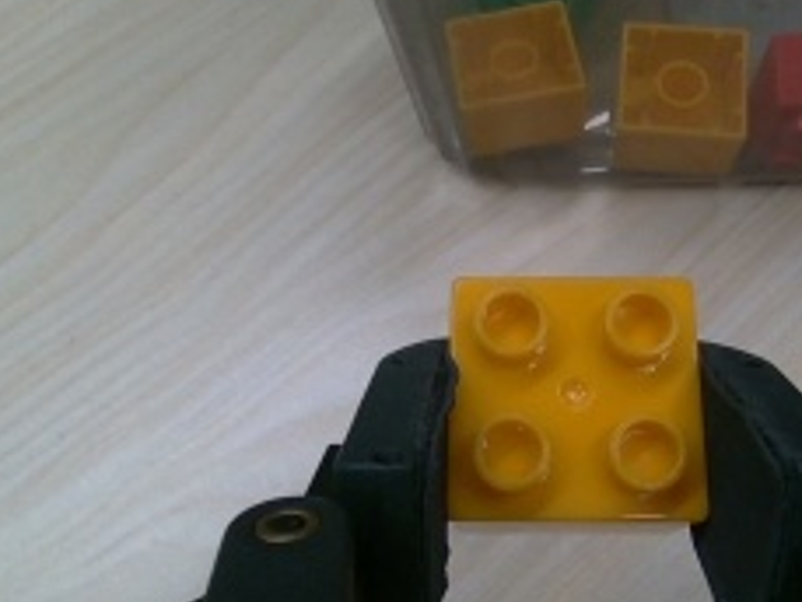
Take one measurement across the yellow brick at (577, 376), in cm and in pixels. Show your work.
Physical size ≈ 2.9 cm
Endpoints: (577, 281), (577, 519)
Apparent size = 519 - 281 = 238 px
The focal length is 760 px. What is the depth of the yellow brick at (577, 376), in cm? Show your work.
Distance = focal length · physical size / apparent size = 760 · 2.9 / 238 = 9.3 cm
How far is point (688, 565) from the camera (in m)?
0.173
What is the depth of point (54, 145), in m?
0.232
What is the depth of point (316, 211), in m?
0.216
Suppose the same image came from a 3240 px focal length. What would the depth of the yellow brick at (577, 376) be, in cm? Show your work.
Distance = focal length · physical size / apparent size = 3240 · 2.9 / 238 = 39.5 cm
